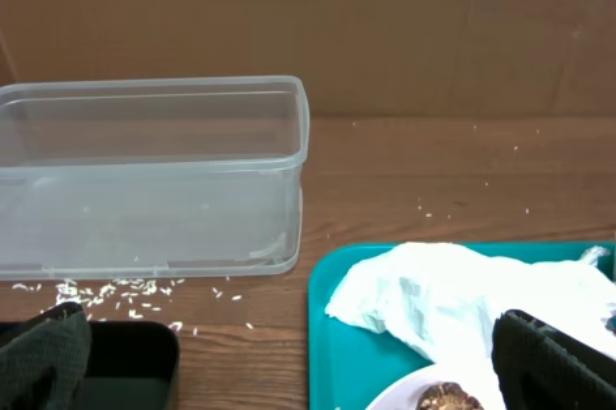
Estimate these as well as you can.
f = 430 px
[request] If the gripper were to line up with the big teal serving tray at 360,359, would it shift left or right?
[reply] right
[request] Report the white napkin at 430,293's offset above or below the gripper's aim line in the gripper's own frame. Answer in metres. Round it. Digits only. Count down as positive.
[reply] 0.11
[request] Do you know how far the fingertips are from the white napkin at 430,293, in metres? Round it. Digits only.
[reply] 0.19
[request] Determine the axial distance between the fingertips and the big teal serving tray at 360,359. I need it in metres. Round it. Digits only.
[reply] 0.12
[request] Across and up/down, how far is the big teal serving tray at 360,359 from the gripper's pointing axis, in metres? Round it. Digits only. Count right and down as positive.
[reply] (0.04, 0.15)
